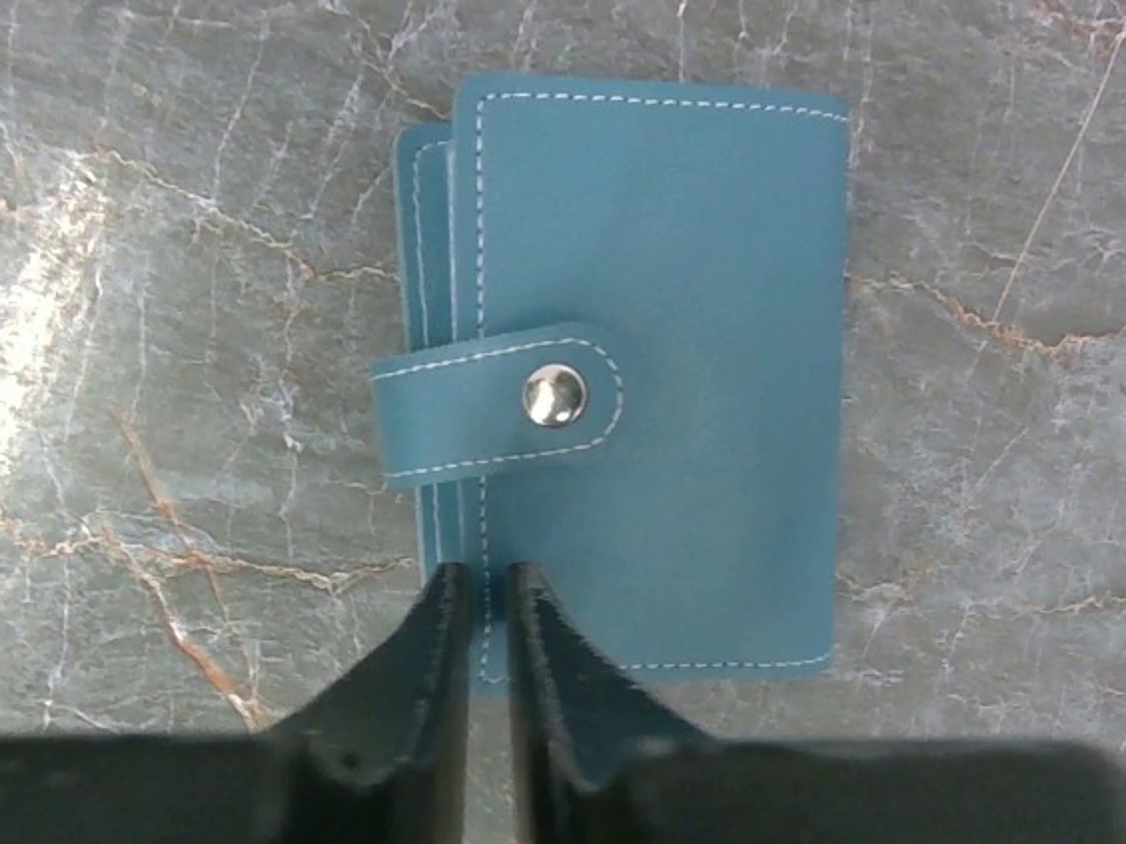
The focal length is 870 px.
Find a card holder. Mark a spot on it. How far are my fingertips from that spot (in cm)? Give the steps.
Where the fingertips would meet: pixel (490, 581), depth ≈ 14.9 cm
Card holder: pixel (609, 394), depth ≈ 13.7 cm
Ahead = object depth − fingertip depth = 13.7 − 14.9 = -1.2 cm
Right of the fingertips ≈ 1.9 cm
Down from the fingertips ≈ -3.1 cm
Total distance = √(ahead² + right² + down²) = √((-1.2)² + 1.9² + (-3.1)²) = 3.8 cm
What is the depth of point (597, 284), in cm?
13.8
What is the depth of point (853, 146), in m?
0.165
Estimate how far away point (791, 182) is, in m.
0.143
